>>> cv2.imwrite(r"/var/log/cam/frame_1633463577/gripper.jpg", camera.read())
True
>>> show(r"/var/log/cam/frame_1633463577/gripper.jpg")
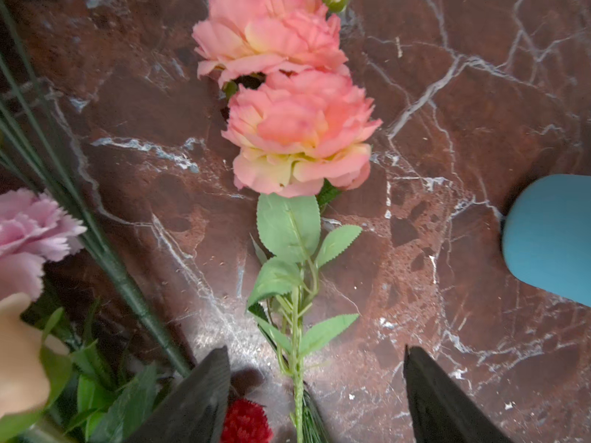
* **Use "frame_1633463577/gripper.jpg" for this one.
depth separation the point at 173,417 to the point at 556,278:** 115 mm
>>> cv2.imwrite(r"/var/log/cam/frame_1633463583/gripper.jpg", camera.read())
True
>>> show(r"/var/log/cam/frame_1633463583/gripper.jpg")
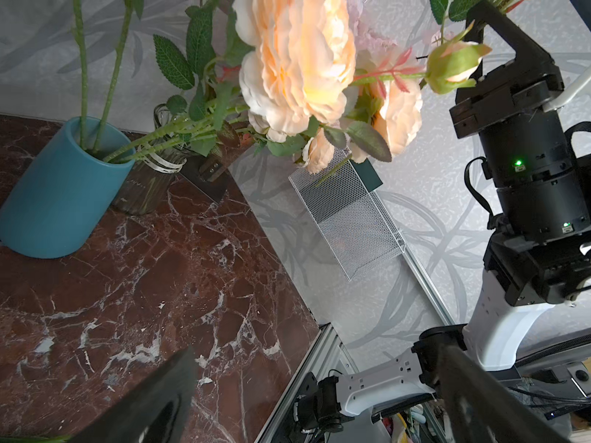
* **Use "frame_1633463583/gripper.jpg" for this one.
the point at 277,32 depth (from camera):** 117 mm
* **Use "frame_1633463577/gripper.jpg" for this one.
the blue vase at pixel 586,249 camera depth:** 158 mm
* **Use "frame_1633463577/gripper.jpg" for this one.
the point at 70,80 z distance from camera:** 142 mm
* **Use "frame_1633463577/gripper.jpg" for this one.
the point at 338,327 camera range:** 148 mm
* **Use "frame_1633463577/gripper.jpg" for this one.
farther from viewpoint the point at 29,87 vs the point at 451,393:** the point at 29,87
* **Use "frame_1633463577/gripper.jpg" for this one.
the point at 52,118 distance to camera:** 142 mm
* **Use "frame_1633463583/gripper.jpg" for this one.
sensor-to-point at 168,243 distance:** 578 mm
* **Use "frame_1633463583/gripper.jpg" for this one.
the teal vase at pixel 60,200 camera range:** 336 mm
